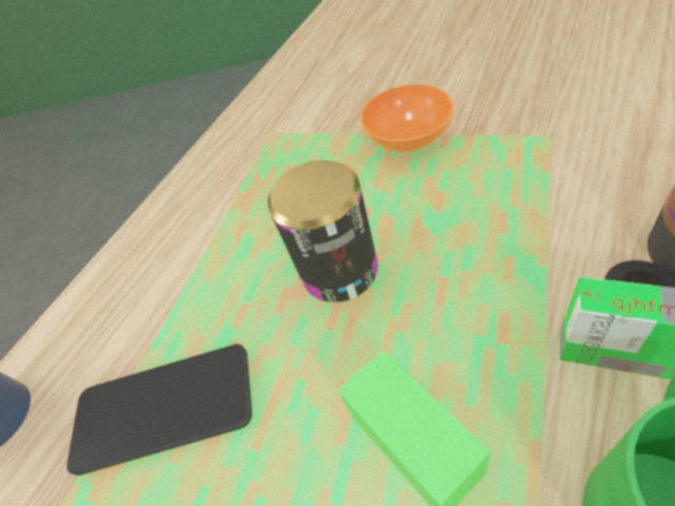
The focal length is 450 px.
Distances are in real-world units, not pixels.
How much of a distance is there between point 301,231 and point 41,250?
1.973 meters

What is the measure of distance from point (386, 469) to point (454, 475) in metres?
0.072

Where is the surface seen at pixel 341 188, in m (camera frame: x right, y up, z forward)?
(0.003, 0.049, 0.341)

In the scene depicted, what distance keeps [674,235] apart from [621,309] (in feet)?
0.355

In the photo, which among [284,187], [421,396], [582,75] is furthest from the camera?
[582,75]

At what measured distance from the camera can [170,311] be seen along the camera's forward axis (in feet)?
1.470

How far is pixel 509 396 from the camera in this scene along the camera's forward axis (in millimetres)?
329

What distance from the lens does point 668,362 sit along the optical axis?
0.300 metres

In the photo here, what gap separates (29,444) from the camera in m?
0.389

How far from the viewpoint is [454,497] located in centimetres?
26.5

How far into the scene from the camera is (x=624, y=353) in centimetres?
30.8

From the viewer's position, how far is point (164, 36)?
95.10 inches

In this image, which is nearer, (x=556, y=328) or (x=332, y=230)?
(x=332, y=230)

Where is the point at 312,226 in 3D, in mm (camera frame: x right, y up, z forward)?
(-18, 19, 327)

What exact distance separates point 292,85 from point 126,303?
387 millimetres

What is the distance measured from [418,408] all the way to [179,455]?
0.196 metres

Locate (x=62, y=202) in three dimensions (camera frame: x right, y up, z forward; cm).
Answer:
(-125.5, 22.9, 207.3)

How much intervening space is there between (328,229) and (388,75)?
15.13 inches

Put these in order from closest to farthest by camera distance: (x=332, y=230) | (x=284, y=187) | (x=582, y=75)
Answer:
1. (x=332, y=230)
2. (x=284, y=187)
3. (x=582, y=75)

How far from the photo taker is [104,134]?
2.379m

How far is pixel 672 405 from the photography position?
22.0cm

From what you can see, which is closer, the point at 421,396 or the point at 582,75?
the point at 421,396
